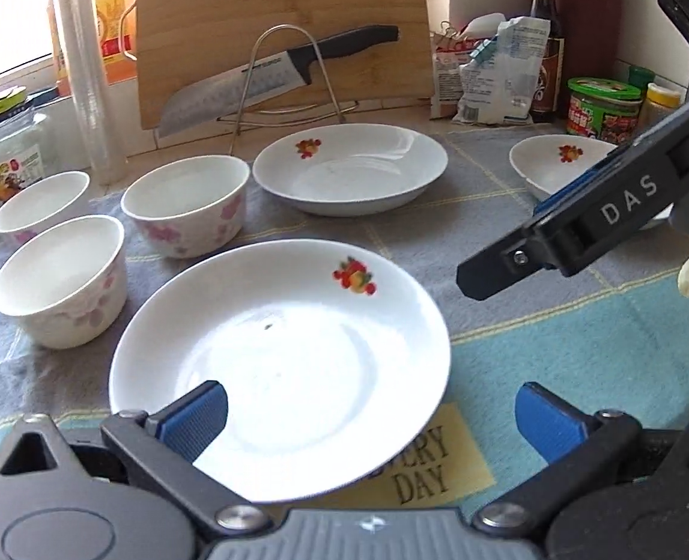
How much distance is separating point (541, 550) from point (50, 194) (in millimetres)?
491

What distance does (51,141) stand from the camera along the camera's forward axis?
1.500 feet

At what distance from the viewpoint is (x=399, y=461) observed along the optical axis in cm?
20.1

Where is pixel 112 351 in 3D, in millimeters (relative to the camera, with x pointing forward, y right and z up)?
(267, -155, -47)

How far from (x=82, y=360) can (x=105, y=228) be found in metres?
0.10

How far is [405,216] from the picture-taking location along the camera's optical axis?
1.238ft

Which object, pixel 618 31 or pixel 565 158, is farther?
pixel 618 31

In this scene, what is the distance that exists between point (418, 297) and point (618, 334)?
0.457 ft

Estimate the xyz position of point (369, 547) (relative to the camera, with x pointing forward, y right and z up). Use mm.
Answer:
(55, 3, -37)

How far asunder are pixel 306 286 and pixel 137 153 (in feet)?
1.36

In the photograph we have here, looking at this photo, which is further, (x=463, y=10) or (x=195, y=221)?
(x=463, y=10)

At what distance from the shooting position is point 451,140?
0.51m

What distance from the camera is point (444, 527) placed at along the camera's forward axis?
0.06m

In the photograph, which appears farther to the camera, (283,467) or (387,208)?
(387,208)

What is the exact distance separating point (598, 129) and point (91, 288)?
0.56m

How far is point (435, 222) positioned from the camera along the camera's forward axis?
0.36m

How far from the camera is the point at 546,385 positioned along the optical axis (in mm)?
230

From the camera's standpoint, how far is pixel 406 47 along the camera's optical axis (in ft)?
1.58

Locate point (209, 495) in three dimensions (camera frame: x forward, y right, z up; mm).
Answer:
(67, -23, -36)

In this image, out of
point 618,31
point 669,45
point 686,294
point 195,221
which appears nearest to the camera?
point 686,294

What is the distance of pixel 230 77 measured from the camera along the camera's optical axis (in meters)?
0.46

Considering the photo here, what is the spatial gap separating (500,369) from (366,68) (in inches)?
15.29

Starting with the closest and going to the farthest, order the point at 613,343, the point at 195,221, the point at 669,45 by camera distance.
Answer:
1. the point at 613,343
2. the point at 195,221
3. the point at 669,45
